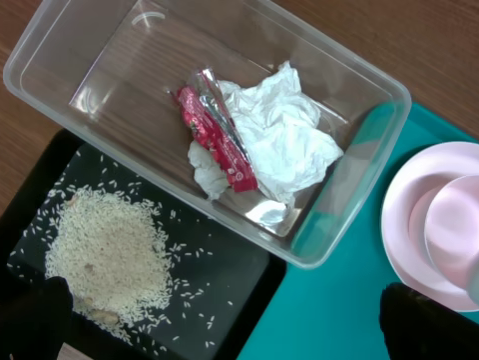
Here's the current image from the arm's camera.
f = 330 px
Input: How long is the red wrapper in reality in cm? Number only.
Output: 12.0
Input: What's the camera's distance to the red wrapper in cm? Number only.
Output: 32.4
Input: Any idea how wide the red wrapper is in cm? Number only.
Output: 3.9
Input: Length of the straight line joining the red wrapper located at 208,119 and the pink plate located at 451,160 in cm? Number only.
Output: 28.5
